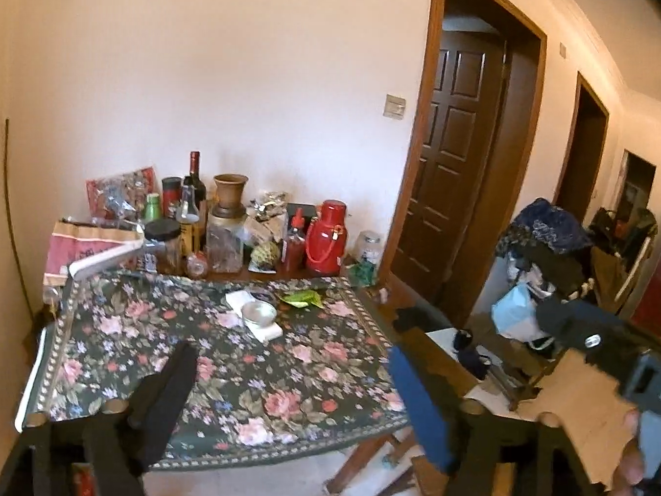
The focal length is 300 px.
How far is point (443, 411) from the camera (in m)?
0.076
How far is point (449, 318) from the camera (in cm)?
187.7
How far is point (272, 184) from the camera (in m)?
1.001
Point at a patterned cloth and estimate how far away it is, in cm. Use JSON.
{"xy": [316, 390], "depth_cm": 48.5}
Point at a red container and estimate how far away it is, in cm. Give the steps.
Pixel: (327, 235)
Endpoints: (319, 273), (334, 200)
Size in pixels = sqrt((334 - 319)**2 + (273 - 200)**2) = 75 px
True size ~ 19.2 cm
Depth = focal length * true size / size in pixels = 300 * 19.2 / 75 = 76.8 cm
